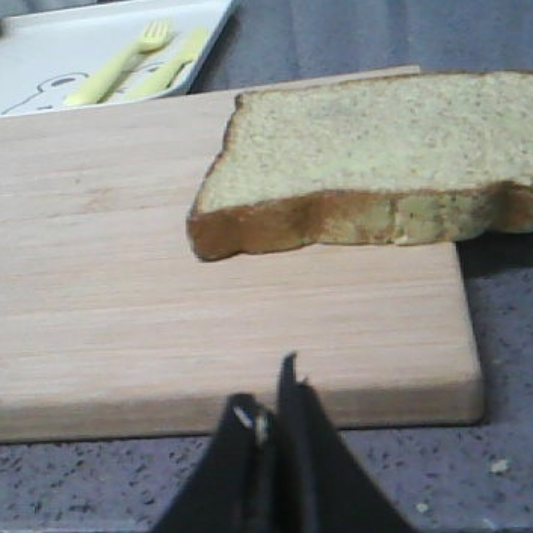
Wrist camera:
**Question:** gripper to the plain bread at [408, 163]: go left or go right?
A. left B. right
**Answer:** B

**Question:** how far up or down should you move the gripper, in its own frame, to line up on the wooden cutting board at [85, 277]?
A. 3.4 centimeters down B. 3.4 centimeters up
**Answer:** A

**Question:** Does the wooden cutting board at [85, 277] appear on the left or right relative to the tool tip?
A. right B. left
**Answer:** B

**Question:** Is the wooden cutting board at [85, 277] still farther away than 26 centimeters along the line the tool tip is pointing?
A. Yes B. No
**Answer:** B

